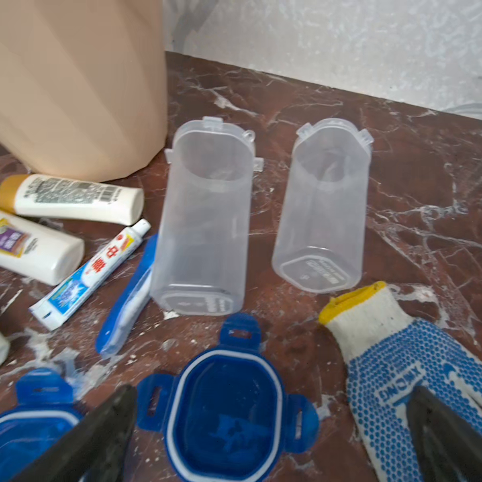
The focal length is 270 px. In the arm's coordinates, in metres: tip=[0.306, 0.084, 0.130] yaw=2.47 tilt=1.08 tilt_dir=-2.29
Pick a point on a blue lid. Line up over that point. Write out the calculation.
Blue lid: at (227, 417)
Spot straight below the gripper: (255, 423)
Error right in the picture ≈ -0.020 m
Error up in the picture ≈ 0.003 m
Picture right, in the arm's axes = (cos(yaw), sin(yaw)) = (cos(2.47), sin(2.47)) = (-0.783, 0.622)
Picture up, in the arm's axes = (-sin(yaw), cos(yaw)) = (-0.622, -0.783)
Move = error right × picture right + error up × picture up = -0.020 × (-0.783, 0.622) + 0.003 × (-0.622, -0.783) = (0.014, -0.015) m
Goal = tip + move = (0.306, 0.084) + (0.014, -0.015) = (0.320, 0.069) m
Length of the move = √(0.014² + (-0.015)²) = 0.021 m
Lined up before the move (within 0.02 m)? 0.021 ≥ 0.02, so no
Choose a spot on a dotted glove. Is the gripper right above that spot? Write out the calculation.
Dotted glove: at (414, 362)
Spot straight below the gripper: (255, 423)
Error right in the picture ≈ 0.131 m
Error up in the picture ≈ 0.042 m
Picture right, in the arm's axes = (cos(yaw), sin(yaw)) = (cos(2.47), sin(2.47)) = (-0.783, 0.622)
Picture up, in the arm's axes = (-sin(yaw), cos(yaw)) = (-0.622, -0.783)
Move = error right × picture right + error up × picture up = 0.131 × (-0.783, 0.622) + 0.042 × (-0.622, -0.783) = (-0.129, 0.049) m
Goal = tip + move = (0.306, 0.084) + (-0.129, 0.049) = (0.177, 0.133) m
Length of the move = √((-0.129)² + 0.049²) = 0.138 m
Lined up (within 0.02 m)? 0.138 ≥ 0.02, so no
